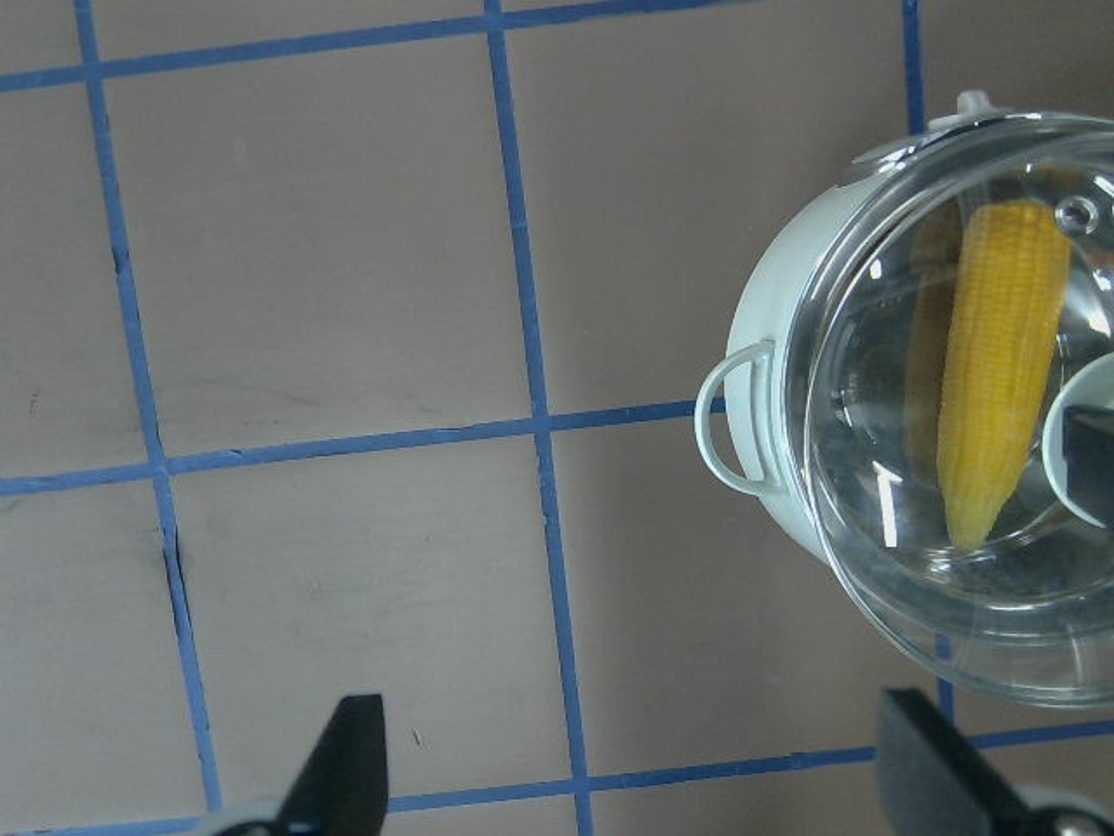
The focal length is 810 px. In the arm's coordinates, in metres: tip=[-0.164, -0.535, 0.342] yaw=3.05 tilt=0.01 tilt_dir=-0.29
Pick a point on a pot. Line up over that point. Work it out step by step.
Pot: at (879, 343)
Where the gripper would land: (588, 456)
Error right in the image ≈ 0.161 m
Error up in the image ≈ 0.069 m
Image right, in the arm's axes = (cos(yaw), sin(yaw)) = (cos(3.05), sin(3.05)) = (-0.996, 0.091)
Image up, in the arm's axes = (-sin(yaw), cos(yaw)) = (-0.091, -0.996)
Move = error right × image right + error up × image up = 0.161 × (-0.996, 0.091) + 0.069 × (-0.091, -0.996) = (-0.167, -0.054) m
New position = tip + move = (-0.164, -0.535) + (-0.167, -0.054) = (-0.331, -0.589) m
Length of the move = √((-0.167)² + (-0.054)²) = 0.176 m
Already lined up (within 0.02 m)? 0.176 ≥ 0.02, so no
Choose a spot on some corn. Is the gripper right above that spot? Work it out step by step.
Corn: at (1015, 256)
Where the gripper would land: (588, 456)
Error right in the image ≈ 0.207 m
Error up in the image ≈ 0.111 m
Image right, in the arm's axes = (cos(yaw), sin(yaw)) = (cos(3.05), sin(3.05)) = (-0.996, 0.091)
Image up, in the arm's axes = (-sin(yaw), cos(yaw)) = (-0.091, -0.996)
Move = error right × image right + error up × image up = 0.207 × (-0.996, 0.091) + 0.111 × (-0.091, -0.996) = (-0.216, -0.092) m
New position = tip + move = (-0.164, -0.535) + (-0.216, -0.092) = (-0.380, -0.627) m
Length of the move = √((-0.216)² + (-0.092)²) = 0.235 m
Lined up (within 0.02 m)? 0.235 ≥ 0.02, so no
